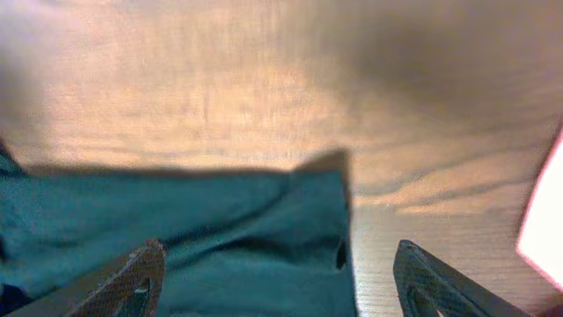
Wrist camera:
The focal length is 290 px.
Q1. What's the camera depth reading for the dark fabric at (251, 229)? No need to be exact.
A1. 0.26 m.

Q2. Which way must you shift to be aligned with the dark fabric at (251, 229): left or right?
A2. Left.

